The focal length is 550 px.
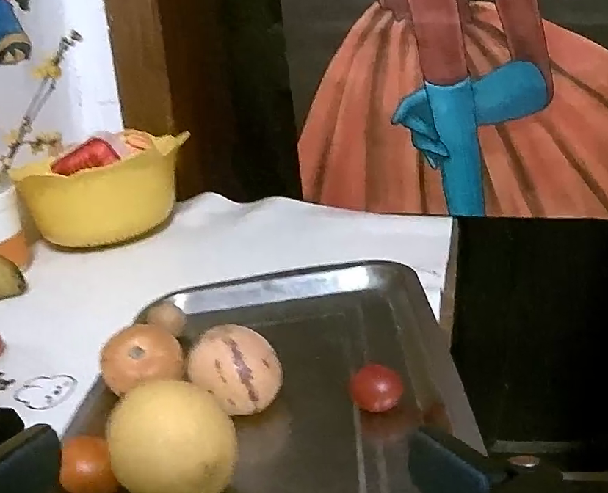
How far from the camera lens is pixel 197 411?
0.204 meters

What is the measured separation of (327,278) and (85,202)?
0.274m

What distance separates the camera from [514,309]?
912mm

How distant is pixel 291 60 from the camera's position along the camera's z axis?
2.768ft

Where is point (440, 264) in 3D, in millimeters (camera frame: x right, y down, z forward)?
(120, 14, 471)

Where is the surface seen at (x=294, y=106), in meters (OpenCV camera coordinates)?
(-0.012, -0.226, 0.871)

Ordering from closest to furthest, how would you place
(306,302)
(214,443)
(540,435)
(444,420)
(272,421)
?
1. (214,443)
2. (444,420)
3. (272,421)
4. (306,302)
5. (540,435)

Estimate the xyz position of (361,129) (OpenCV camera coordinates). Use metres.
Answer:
(0.094, -0.187, 0.863)

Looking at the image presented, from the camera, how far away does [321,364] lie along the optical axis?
316 millimetres

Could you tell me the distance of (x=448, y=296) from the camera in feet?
1.359

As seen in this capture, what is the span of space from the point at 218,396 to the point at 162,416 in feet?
0.226

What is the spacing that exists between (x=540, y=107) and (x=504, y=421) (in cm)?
59.4

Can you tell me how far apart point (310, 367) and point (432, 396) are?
0.082 metres

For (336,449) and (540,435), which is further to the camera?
(540,435)

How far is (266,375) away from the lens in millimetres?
271

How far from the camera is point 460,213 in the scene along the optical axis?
87.3cm

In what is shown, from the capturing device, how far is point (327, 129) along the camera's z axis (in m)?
0.874

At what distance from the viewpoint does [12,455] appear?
0.094 m

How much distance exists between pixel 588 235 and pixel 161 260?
69.3cm

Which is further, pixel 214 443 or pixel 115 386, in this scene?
pixel 115 386

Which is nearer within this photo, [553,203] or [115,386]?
[115,386]

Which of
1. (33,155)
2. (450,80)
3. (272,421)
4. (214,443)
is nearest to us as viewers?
(214,443)

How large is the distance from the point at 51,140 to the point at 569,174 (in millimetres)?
746
